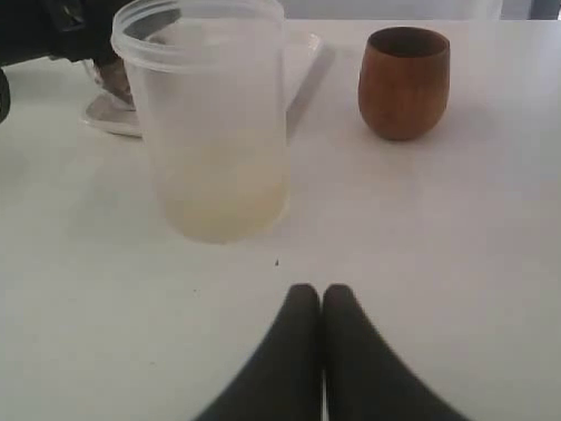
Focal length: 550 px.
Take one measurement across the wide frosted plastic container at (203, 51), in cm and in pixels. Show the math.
Real size ≈ 8.7 cm
Edge pixels: (138, 118), (284, 114)
Size in the image = √((284 − 138)² + (118 − 114)²) = 146 px
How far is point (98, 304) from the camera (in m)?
0.328
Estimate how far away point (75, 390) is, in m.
0.281
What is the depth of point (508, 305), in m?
0.326
